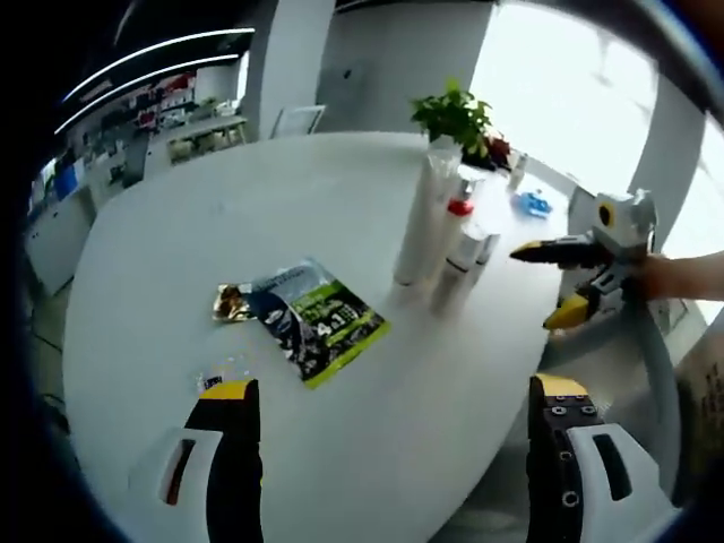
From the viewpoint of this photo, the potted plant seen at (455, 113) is 0.77 metres away.
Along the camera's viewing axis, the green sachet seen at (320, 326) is 0.25 metres out.
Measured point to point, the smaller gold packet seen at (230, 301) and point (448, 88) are 1.09 metres apart.
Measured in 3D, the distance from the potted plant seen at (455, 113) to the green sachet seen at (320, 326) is 0.95 metres.
